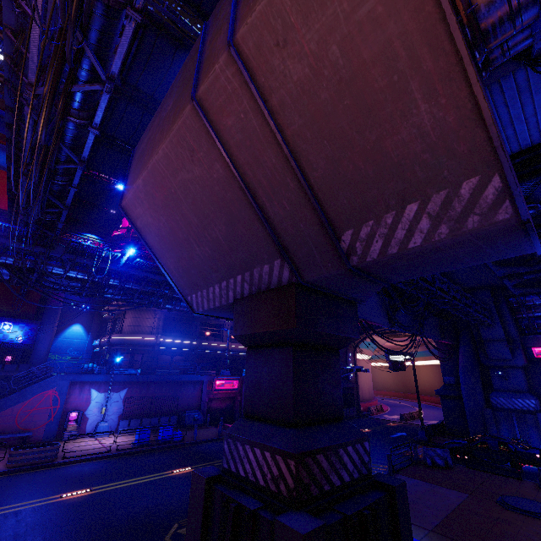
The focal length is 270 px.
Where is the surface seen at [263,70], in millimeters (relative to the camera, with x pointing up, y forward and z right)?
(3588, 4855, -129)

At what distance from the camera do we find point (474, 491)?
522 inches

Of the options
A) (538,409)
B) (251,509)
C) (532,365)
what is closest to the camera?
(251,509)

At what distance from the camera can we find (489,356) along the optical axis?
2395 cm

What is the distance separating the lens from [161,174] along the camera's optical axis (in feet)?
25.6

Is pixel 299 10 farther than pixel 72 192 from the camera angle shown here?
No

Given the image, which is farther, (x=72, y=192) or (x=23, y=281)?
(x=23, y=281)

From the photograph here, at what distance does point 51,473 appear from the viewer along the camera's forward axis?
14594 mm

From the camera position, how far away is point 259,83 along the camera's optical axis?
5008 mm

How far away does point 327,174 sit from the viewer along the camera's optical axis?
5145 mm

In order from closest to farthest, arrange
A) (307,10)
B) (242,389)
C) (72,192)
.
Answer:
1. (307,10)
2. (72,192)
3. (242,389)

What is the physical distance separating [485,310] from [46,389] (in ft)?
117

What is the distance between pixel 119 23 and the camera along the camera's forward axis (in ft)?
25.5

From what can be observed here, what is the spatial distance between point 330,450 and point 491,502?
12.0 meters

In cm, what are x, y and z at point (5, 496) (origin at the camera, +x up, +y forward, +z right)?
(-998, 1194, -1170)

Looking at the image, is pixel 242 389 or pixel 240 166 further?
pixel 242 389

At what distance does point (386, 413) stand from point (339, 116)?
45979mm

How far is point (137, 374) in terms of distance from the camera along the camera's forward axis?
2569 cm

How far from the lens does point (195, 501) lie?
22.7 ft

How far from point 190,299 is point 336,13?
30.0 feet

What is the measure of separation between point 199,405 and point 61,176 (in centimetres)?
2436

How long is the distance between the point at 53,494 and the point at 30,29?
17.1m

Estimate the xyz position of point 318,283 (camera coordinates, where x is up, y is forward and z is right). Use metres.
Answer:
(-0.34, 6.95, 1.23)
